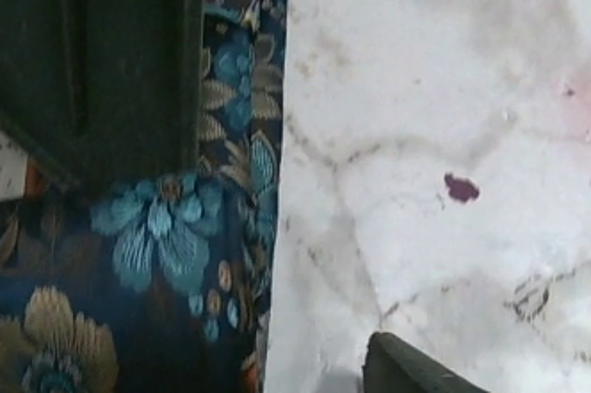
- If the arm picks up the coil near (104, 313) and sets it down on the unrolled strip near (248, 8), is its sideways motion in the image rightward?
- Yes
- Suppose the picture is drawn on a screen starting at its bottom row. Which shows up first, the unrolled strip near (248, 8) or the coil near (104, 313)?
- The coil
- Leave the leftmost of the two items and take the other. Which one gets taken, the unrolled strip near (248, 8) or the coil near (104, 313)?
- The unrolled strip
